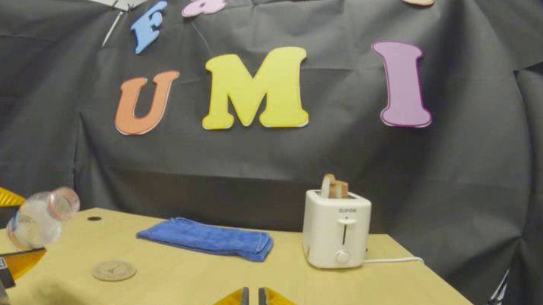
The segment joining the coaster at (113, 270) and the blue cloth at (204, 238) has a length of 26.5 centimeters.
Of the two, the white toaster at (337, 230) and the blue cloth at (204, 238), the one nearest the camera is the white toaster.
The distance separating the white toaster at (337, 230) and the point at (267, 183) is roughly 32.0 centimeters.
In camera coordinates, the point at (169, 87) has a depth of 89.0 centimeters.
